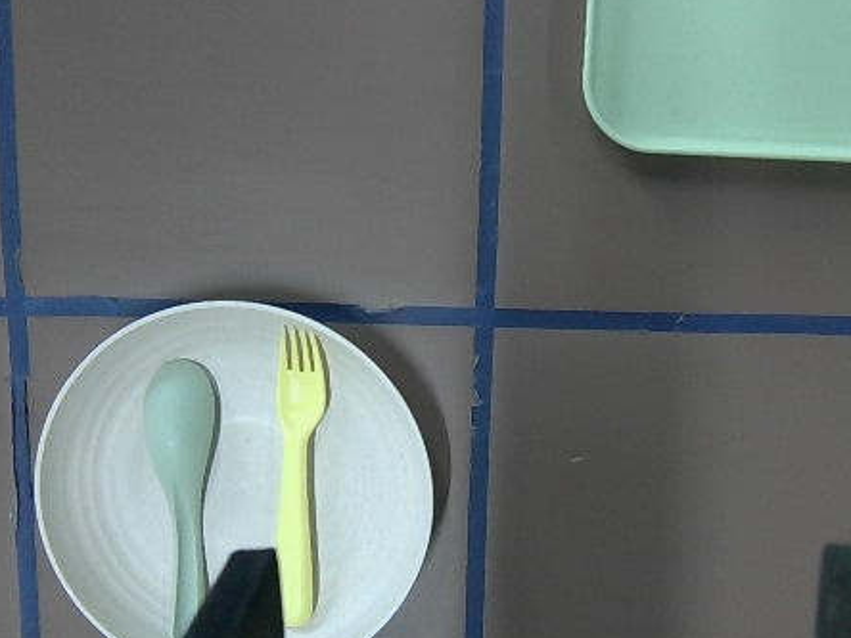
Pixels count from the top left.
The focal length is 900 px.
Query: Would the plate seen at [104, 514] mostly fit inside a crop of the image's left half?
Result: yes
Query: Suppose the plate seen at [104, 514] gets nudged to the left in the picture; would it end up more centred?
Result: no
